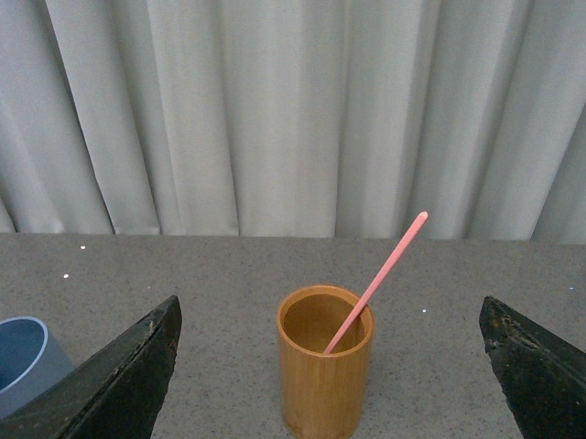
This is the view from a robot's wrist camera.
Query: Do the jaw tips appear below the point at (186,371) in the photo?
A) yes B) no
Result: B)
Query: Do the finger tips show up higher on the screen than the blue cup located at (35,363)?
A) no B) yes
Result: B)
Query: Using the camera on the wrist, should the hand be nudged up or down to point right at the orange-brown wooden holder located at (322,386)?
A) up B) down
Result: B)
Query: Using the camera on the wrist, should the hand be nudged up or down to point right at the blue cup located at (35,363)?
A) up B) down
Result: B)
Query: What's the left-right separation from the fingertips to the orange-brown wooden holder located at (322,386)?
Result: 1.5 cm right
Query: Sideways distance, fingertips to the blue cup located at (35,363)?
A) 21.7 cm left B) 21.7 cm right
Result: A)
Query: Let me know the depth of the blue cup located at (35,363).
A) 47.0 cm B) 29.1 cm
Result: B)
